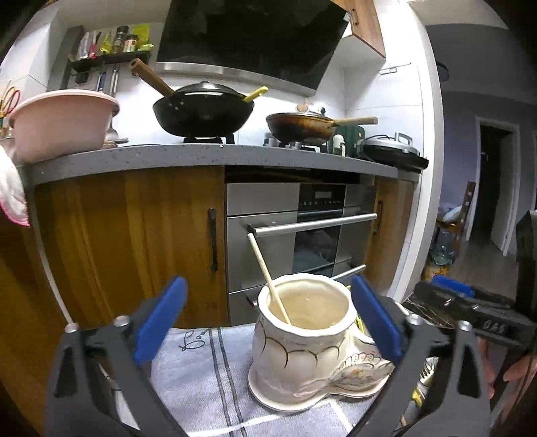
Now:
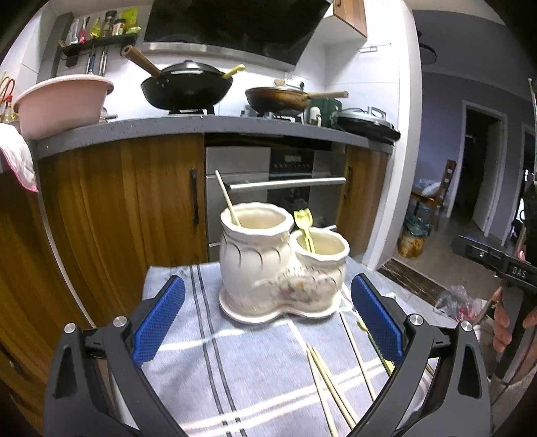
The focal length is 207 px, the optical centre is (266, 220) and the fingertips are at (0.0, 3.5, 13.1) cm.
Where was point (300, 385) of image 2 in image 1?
out of view
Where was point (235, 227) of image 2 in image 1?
[283, 325]
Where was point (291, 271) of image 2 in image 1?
[347, 361]
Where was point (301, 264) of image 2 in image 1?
[359, 350]
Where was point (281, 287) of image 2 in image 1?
[333, 379]
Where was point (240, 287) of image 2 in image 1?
[282, 382]
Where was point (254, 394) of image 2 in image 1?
out of view
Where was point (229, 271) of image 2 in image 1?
[268, 367]
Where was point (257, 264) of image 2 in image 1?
[310, 365]
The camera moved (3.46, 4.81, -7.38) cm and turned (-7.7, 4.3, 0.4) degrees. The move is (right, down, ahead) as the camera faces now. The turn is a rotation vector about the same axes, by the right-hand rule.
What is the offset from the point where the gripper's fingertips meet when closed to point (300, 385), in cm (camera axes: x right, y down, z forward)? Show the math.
Same point in image 1: out of view, so can't triangulate
Depth by eye ≈ 18.5 cm
Right of the camera ≈ 4.1 cm
Down from the camera ≈ 19.4 cm
From the fingertips = (right, down, depth) - fingertips = (4.1, 19.4, 18.5) - (0.0, 3.5, 13.1) = (4.1, 15.9, 5.4) cm
Would closing now pinch that exact spot? no
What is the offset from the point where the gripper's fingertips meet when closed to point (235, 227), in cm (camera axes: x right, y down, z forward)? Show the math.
Same point in image 1: (283, 325)
Lens distortion: too large to triangulate
Depth by eye ≈ 21.7 cm
Right of the camera = (x - centre x) · depth / focal length = (235 - 266) · 21.7 / 207 = -3.2 cm
Down from the camera = (y - centre y) · depth / focal length = (227 - 220) · 21.7 / 207 = 0.7 cm
From the fingertips = (right, down, depth) - fingertips = (-3.2, 0.7, 21.7) - (0.0, 3.5, 13.1) = (-3.2, -2.8, 8.6) cm
Would closing now pinch that exact spot? no
